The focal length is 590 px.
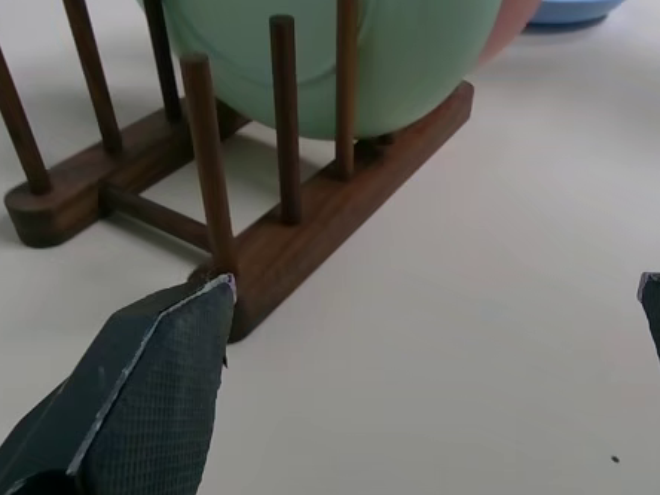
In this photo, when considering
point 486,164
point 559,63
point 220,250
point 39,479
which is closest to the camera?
point 39,479

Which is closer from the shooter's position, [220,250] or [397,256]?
[220,250]

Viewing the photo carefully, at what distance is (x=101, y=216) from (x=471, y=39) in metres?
0.170

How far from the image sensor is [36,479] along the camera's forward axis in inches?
2.27

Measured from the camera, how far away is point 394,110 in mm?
241

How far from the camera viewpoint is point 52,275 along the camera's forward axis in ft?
0.770

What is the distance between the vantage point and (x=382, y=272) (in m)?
0.237

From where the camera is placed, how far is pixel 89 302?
0.734 ft

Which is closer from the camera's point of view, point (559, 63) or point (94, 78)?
point (94, 78)

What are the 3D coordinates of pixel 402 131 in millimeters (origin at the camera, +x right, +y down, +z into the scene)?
(36, -57, 287)

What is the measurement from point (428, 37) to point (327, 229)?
0.082 metres

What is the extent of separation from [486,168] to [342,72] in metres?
0.110

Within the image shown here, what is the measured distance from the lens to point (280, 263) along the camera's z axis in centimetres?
21.5

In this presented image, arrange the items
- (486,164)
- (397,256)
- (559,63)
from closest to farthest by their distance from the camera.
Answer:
(397,256) < (486,164) < (559,63)

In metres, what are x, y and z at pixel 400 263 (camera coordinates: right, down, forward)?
(0.029, 0.007, 0.242)

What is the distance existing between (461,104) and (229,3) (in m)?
0.137

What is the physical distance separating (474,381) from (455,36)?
12.2 centimetres

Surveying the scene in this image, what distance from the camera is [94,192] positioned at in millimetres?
256

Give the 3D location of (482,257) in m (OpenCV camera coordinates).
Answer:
(0.065, 0.004, 0.245)

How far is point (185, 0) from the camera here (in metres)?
0.257

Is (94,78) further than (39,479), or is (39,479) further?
(94,78)

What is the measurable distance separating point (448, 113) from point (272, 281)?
0.495 feet

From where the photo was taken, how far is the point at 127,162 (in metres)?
0.269
